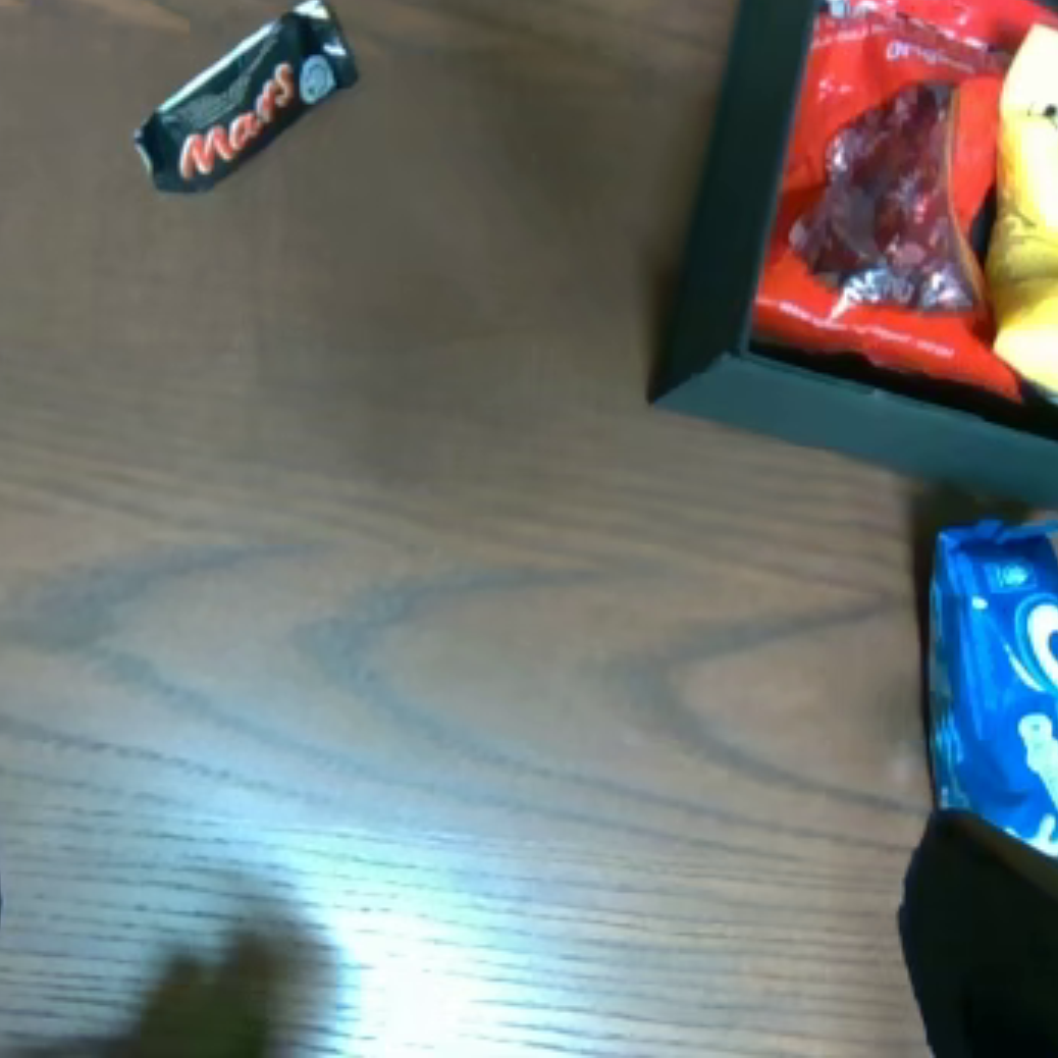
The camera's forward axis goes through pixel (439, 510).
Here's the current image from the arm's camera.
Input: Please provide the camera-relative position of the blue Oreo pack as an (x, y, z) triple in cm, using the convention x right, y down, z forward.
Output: 18.5, 7.0, 32.3
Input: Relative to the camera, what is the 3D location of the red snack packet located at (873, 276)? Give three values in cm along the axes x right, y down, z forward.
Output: 14.1, -7.6, 32.5
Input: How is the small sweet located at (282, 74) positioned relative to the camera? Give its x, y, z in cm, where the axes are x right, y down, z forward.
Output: -5.4, -14.7, 33.5
